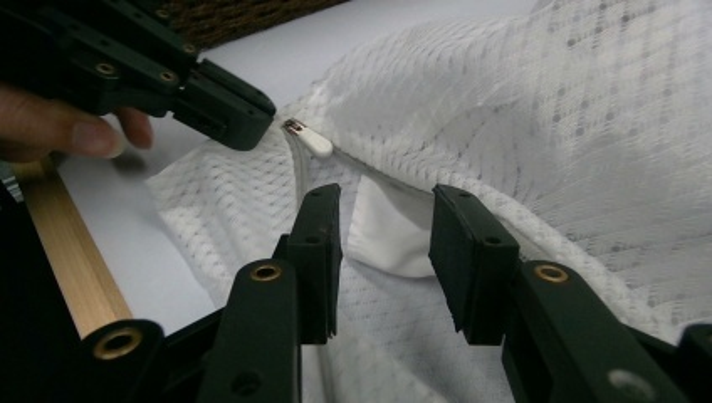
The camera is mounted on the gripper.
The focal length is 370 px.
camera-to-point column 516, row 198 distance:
12 cm
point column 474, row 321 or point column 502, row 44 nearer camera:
point column 474, row 321
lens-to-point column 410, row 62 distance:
16 cm
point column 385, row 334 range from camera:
14 cm
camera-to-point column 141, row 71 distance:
14 cm
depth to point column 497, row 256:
7 cm
